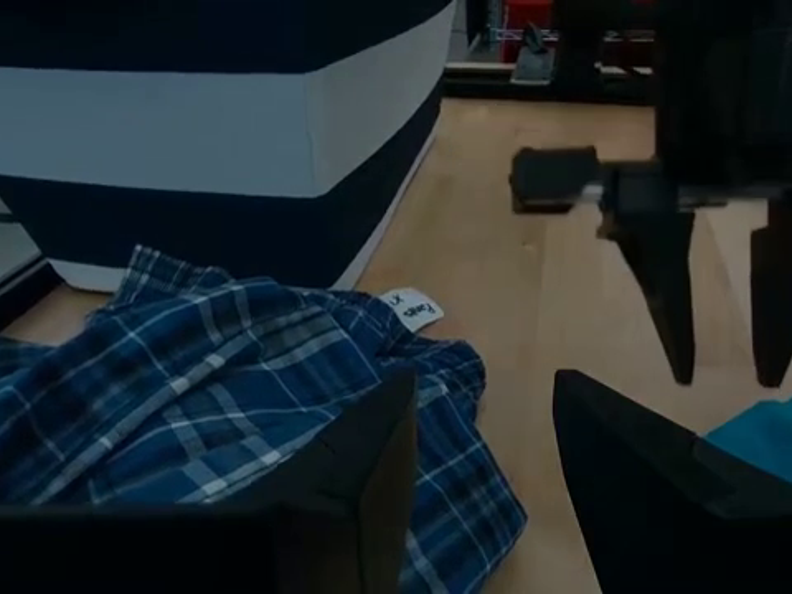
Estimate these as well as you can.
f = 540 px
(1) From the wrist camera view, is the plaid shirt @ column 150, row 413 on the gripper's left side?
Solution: Yes.
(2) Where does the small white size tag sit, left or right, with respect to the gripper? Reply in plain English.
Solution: Relative to the end effector, the small white size tag falls on the left.
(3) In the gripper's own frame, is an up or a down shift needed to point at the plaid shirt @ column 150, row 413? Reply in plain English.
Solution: For pointing at the plaid shirt @ column 150, row 413, the required vertical shift in the end effector's frame is down.
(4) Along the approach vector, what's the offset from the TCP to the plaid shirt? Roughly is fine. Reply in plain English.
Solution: Along the gripper's pointing direction, the plaid shirt lies ahead of the fingertips by 4 cm.
